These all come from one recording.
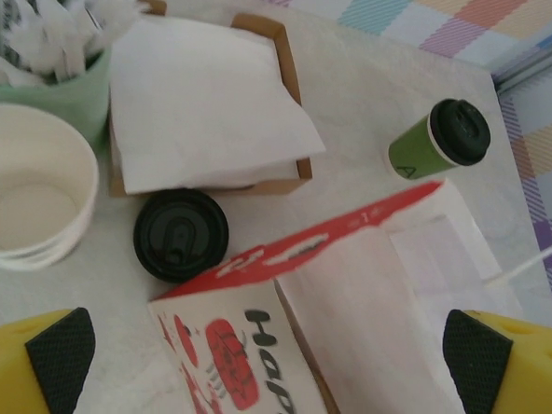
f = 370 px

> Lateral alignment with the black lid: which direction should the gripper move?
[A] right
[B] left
B
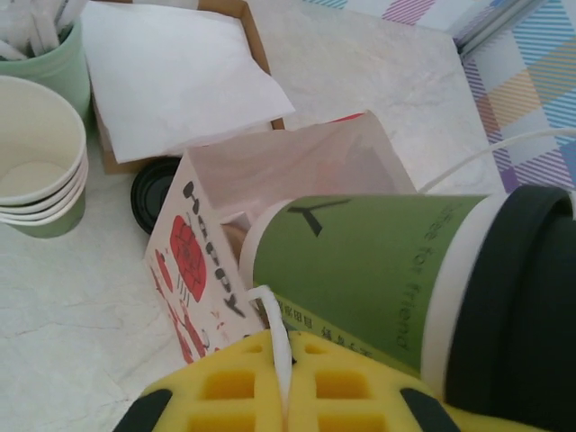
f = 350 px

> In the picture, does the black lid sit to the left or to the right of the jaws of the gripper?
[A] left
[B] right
B
